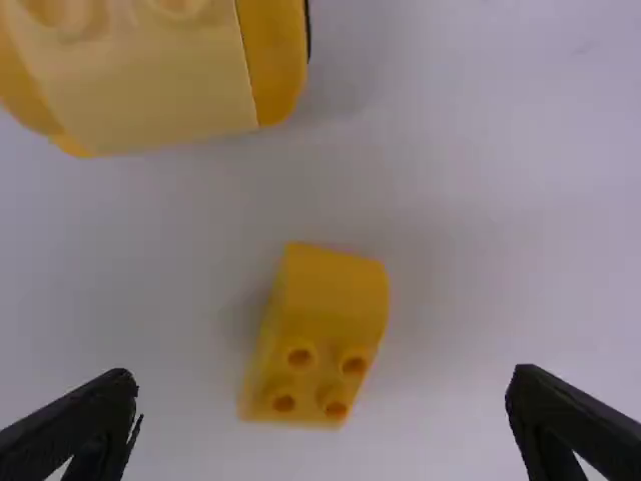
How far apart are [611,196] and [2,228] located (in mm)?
179

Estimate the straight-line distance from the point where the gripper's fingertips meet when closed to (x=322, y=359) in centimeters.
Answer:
1.2

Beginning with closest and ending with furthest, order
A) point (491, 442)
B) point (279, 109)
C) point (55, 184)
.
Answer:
point (279, 109) < point (55, 184) < point (491, 442)

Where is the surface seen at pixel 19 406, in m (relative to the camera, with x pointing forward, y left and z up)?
(0.117, 0.091, -0.048)

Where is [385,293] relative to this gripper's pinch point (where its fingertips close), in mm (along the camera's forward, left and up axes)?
(16, -17, 21)

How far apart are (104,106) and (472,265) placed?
11.1 cm

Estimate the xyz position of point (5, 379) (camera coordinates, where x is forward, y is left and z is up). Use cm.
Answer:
(11.3, 9.2, -3.9)

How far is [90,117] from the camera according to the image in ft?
0.206

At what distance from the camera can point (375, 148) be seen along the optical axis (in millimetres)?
107

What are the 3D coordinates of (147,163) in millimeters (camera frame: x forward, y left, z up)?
(97, 43, 20)

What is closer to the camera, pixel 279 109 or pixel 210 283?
pixel 279 109

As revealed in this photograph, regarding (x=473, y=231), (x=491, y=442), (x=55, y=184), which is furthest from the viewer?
(x=491, y=442)

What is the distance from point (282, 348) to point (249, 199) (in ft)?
0.132

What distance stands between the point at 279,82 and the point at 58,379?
4.32 inches

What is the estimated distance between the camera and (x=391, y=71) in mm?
100

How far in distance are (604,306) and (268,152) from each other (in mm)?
139

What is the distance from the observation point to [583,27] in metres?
0.105

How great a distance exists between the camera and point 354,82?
3.91 inches

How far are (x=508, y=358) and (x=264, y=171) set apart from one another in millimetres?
116

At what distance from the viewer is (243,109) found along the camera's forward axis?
6.8cm

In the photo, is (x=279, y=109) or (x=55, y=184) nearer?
(x=279, y=109)

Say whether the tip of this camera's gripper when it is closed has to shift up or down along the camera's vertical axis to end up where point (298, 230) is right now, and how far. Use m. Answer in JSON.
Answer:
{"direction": "up", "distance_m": 0.039}

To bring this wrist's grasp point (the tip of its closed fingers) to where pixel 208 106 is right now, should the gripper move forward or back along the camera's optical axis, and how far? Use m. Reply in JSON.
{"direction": "back", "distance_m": 0.029}

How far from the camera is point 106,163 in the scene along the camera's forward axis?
0.313 feet

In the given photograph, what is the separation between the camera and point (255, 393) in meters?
0.108

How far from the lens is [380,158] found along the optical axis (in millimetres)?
109

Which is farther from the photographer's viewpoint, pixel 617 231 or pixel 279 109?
pixel 617 231
